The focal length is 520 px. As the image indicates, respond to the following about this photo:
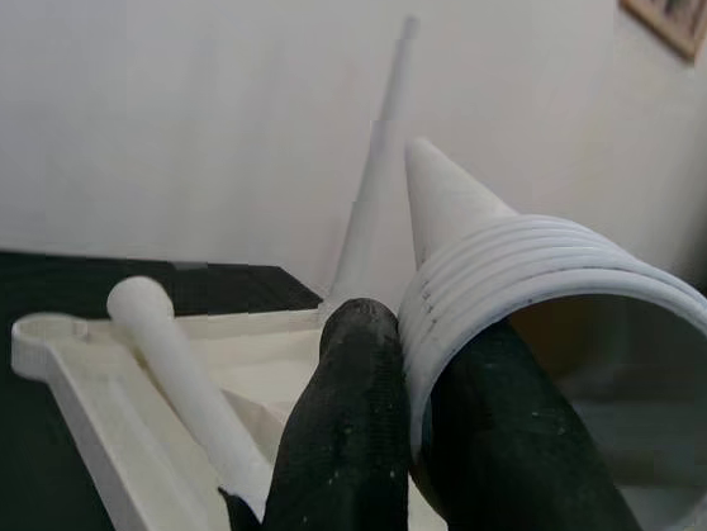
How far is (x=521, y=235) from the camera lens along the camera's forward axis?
0.243 feet

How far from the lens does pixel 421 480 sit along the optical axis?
0.070 meters

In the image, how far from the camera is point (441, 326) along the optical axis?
0.068 metres

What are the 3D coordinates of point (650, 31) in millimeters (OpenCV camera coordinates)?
(615, -486, 1033)

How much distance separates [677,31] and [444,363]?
1343 millimetres

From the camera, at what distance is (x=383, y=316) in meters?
0.075

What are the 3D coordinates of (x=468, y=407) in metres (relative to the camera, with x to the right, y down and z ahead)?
(0.014, 0.017, 0.061)

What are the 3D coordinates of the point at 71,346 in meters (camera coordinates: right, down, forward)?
(-0.226, 0.065, 0.422)

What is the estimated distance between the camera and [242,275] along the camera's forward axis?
2.551 feet

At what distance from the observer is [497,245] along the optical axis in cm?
7.3

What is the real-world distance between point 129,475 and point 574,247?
322mm

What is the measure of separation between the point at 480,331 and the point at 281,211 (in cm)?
73.7

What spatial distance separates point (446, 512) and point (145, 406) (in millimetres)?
358

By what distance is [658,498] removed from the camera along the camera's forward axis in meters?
0.071

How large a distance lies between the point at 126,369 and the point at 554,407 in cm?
41.1

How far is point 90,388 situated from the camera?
382 mm

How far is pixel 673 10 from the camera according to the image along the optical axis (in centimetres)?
106.0
